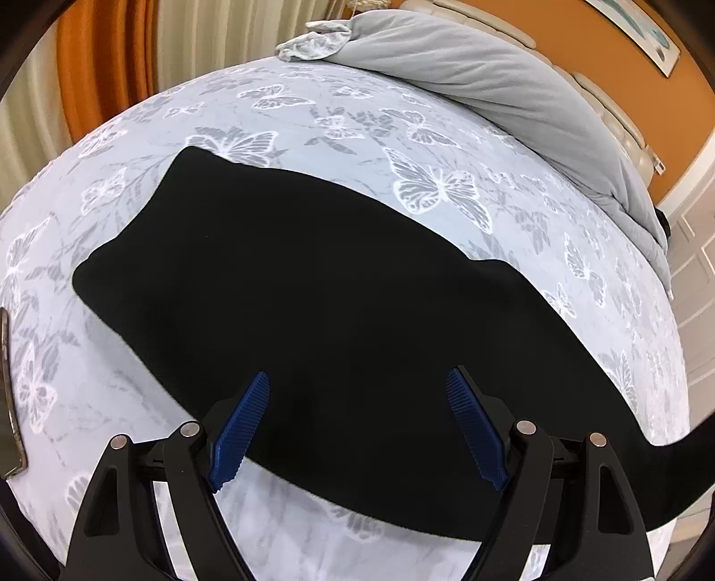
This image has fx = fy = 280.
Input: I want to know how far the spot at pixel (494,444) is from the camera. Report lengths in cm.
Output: Around 6.7 centimetres.
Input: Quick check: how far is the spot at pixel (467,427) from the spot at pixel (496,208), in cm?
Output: Approximately 32.7 centimetres.
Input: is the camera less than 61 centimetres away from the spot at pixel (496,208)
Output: yes
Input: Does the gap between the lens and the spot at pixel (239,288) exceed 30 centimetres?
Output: no
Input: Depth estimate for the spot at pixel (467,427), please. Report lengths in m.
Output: Its depth is about 0.090 metres.
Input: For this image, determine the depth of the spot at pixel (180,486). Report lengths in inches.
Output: 1.8 inches from the camera.
